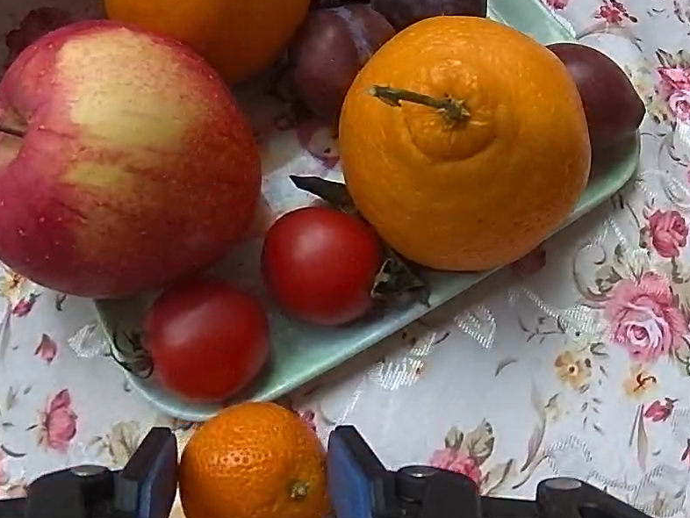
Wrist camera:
In real life, the one that is shorter in length out of the red fruit at pixel (204, 331) and the apple at pixel (117, 161) is the red fruit.
From the camera's view, relative to the little orange at pixel (254, 466), the apple at pixel (117, 161) is on the left.
The side of the image the apple at pixel (117, 161) must move toward to reach the pale green plate at pixel (303, 351) is the right.
the little orange at pixel (254, 466) is the destination; in depth from the camera, the pale green plate at pixel (303, 351) goes closer
To sit at the horizontal centre of the frame, the red fruit at pixel (204, 331) should move right.
The answer for where the apple at pixel (117, 161) is vertically in the image relative to the little orange at pixel (254, 466) is up.
